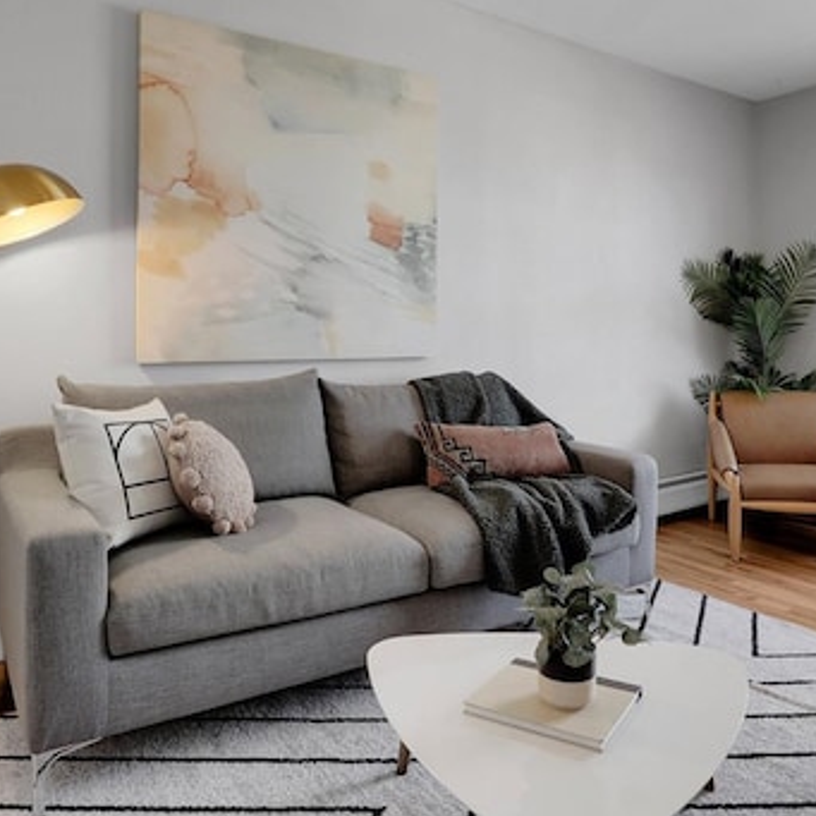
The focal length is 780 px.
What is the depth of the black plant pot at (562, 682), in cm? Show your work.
Edge pixels: (537, 682), (594, 682)
Actual size ~ 10.7 cm
Apparent size = 594 - 537 = 57 px
Depth = focal length * actual size / apparent size = 780 * 10.7 / 57 = 146.4 cm
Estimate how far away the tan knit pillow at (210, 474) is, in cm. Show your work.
Edge pixels: (177, 413), (237, 534)
Actual size ~ 38.7 cm
Apparent size = sqrt((237 - 177)**2 + (534 - 413)**2) = 135 px
Depth = focal length * actual size / apparent size = 780 * 38.7 / 135 = 223.6 cm
